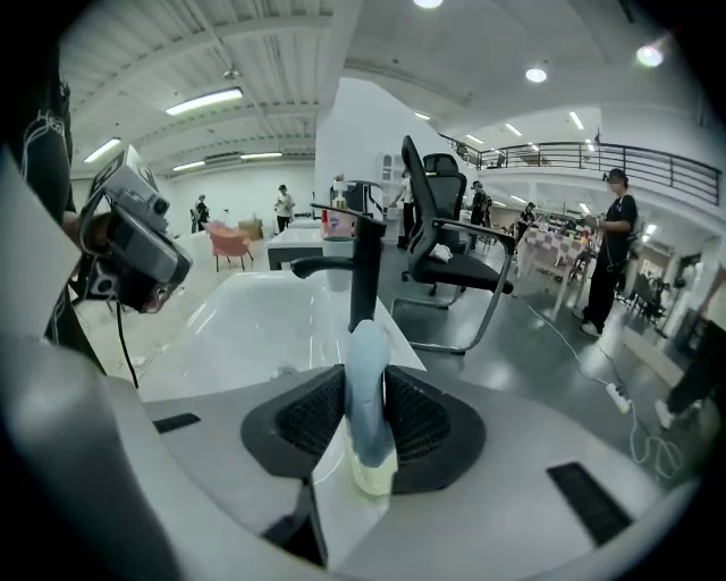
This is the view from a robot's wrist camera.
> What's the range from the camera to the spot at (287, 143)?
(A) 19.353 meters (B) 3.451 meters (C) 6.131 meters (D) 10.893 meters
B
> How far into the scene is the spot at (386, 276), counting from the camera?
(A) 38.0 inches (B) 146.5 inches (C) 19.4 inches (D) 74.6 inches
D
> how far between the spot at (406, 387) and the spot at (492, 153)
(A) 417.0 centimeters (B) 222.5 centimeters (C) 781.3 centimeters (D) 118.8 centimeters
C
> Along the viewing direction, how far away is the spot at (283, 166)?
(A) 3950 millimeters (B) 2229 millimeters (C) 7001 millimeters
A
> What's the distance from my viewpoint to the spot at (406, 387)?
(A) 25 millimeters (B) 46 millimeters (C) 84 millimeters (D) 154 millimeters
C
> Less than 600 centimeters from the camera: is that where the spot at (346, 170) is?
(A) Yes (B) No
A
